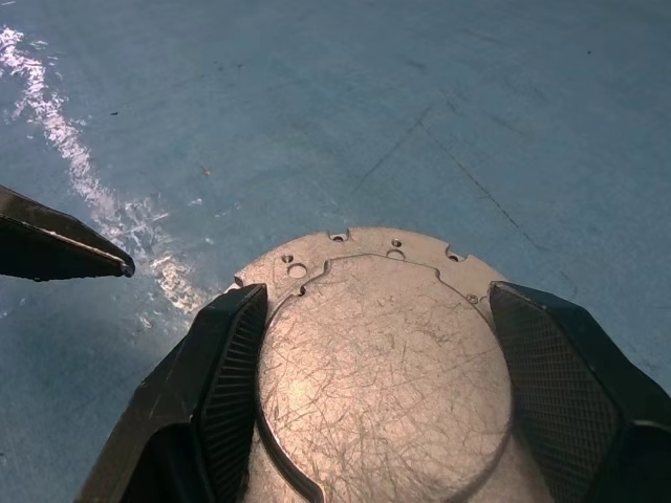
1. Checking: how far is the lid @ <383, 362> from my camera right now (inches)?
3.5
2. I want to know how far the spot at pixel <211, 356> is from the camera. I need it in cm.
7.2
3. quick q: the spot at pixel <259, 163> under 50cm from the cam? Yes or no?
yes
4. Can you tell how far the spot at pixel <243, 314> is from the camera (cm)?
8.7
